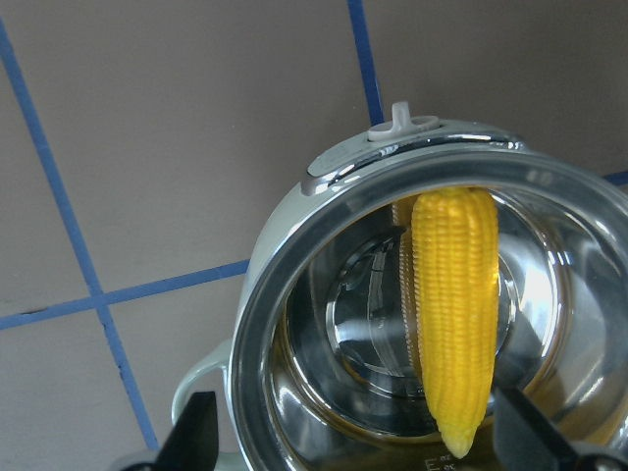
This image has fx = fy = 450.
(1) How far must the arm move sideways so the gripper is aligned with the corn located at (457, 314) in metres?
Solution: Right: 0.067 metres.
